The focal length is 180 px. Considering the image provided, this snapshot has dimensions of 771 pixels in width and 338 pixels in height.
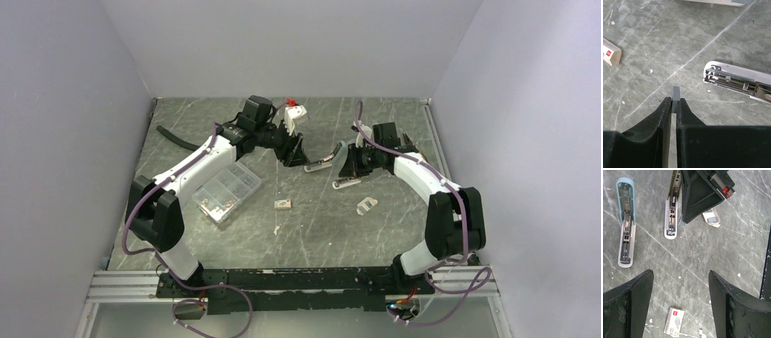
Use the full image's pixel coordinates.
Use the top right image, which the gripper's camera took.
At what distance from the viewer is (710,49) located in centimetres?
22.4

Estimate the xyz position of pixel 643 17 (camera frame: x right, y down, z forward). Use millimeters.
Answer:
(-66, -101, 262)

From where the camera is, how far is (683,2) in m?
0.228

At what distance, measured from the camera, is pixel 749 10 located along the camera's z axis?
19.4cm

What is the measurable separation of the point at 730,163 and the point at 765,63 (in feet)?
0.622

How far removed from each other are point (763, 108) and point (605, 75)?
0.278 m

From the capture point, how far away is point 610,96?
338 mm

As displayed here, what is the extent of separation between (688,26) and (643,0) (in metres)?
0.086

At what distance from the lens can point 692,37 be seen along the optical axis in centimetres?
23.2

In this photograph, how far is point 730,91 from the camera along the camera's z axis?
224 millimetres

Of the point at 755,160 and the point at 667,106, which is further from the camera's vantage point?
the point at 667,106

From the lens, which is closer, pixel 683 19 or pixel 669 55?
pixel 683 19

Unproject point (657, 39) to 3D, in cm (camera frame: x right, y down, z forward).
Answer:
(-4.4, -6.7, 25.8)

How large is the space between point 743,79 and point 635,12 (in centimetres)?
19.2

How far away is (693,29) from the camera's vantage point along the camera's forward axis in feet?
0.752

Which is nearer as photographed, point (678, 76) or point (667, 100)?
point (667, 100)

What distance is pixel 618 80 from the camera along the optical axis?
317 mm
